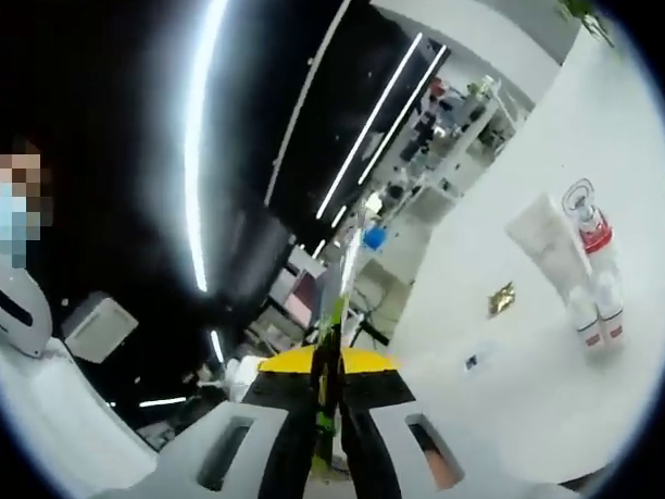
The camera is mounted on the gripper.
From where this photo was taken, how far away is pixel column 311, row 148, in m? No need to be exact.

Approx. 3.70 meters

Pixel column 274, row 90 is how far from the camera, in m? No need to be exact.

Approx. 2.12 meters

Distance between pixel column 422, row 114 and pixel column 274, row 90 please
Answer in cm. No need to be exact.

Approx. 334 centimeters

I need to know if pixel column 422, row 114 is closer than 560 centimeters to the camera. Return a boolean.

True

